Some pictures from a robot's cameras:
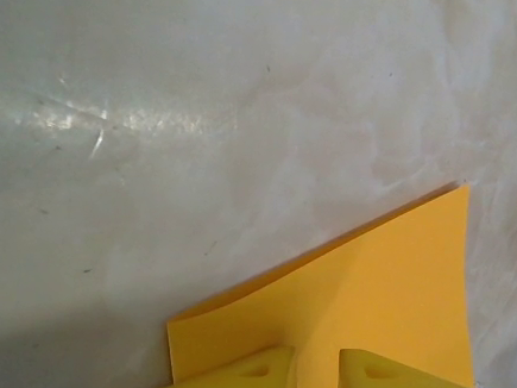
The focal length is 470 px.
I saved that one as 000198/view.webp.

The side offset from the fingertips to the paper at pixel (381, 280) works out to 16 mm to the right.
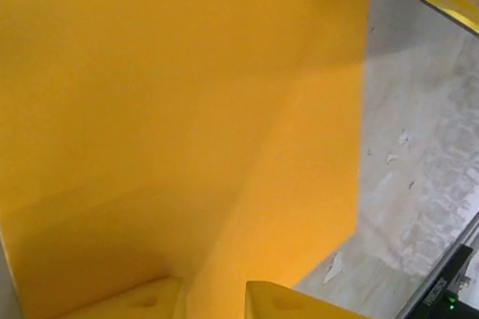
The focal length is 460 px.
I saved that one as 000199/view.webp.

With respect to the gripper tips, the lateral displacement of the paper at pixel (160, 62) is 9 mm to the left.
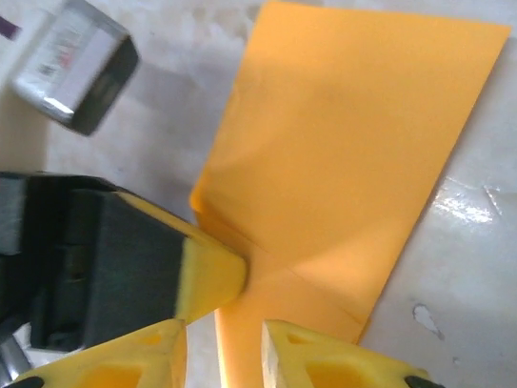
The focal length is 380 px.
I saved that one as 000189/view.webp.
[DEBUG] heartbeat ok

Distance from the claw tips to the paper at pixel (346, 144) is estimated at 87 mm.
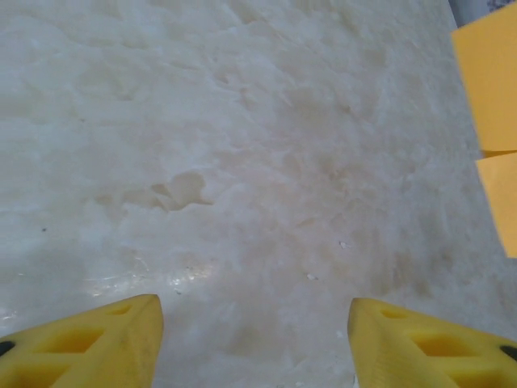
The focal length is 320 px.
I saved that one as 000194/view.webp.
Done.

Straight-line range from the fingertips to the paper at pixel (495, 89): 245 mm.
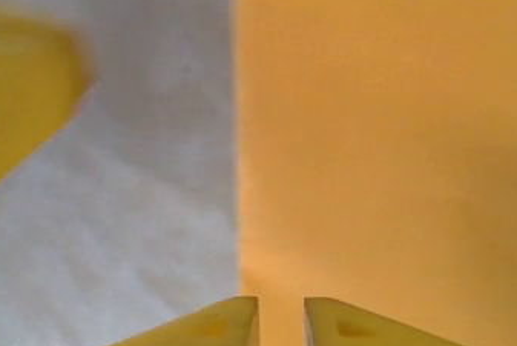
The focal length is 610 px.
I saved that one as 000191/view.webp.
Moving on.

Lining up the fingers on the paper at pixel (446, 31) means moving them 39 mm to the right and 25 mm up.
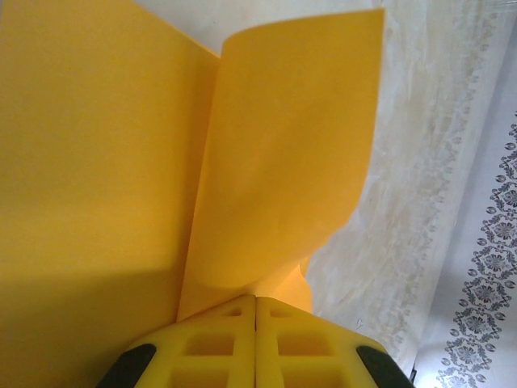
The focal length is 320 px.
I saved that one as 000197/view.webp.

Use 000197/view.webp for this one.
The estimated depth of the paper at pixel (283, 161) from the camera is 71 mm.
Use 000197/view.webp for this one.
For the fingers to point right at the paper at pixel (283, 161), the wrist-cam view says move up.
